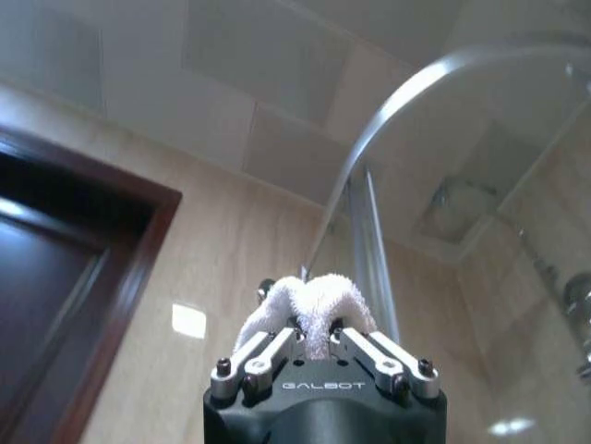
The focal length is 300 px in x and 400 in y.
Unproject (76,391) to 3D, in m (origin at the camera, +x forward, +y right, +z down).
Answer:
(0.750, -0.554, 0.311)

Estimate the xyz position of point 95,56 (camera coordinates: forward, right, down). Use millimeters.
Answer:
(1190, -801, -502)

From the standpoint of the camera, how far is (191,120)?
4.296ft

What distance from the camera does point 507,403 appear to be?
1134 millimetres

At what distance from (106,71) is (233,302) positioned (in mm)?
881

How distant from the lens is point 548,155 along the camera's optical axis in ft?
3.902

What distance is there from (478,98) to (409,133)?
10.05 inches

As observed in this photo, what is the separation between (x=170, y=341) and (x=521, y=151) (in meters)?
1.396

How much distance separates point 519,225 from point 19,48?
2.102 metres

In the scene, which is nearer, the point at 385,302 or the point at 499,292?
the point at 385,302

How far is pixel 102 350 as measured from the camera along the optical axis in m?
0.814

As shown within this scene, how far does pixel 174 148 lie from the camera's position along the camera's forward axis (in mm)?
1378

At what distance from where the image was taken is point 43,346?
34.43 inches

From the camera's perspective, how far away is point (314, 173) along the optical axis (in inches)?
53.90

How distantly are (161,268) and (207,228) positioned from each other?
0.221 meters

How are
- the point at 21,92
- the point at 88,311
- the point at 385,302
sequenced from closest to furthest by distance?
the point at 385,302, the point at 88,311, the point at 21,92

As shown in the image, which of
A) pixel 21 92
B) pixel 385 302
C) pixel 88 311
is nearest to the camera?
pixel 385 302

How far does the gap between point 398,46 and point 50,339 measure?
1.330m

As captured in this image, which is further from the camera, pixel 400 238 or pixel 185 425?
pixel 400 238

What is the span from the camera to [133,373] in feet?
2.723

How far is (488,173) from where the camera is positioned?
1.257 metres

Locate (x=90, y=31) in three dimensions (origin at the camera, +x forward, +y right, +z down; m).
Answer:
(1.145, -0.791, -0.553)
